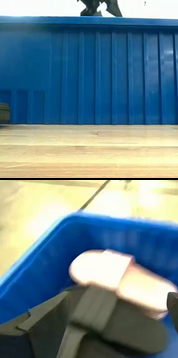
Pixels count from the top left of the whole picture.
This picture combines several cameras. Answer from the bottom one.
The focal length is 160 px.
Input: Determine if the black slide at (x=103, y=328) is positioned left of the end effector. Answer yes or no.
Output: Yes.
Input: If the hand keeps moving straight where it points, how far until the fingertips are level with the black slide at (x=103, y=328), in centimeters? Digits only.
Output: 15.2
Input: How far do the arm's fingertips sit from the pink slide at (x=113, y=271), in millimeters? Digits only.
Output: 237
